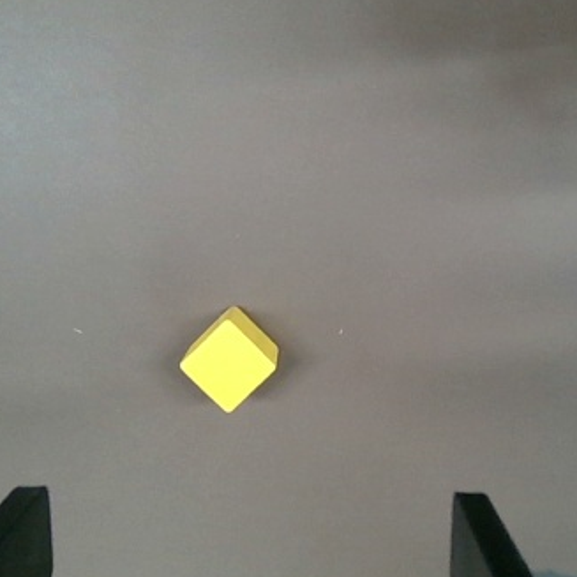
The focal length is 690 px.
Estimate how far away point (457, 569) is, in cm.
14.2
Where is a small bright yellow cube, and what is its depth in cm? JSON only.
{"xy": [233, 355], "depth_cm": 46.3}
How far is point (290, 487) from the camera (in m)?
0.537
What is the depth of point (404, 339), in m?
0.520
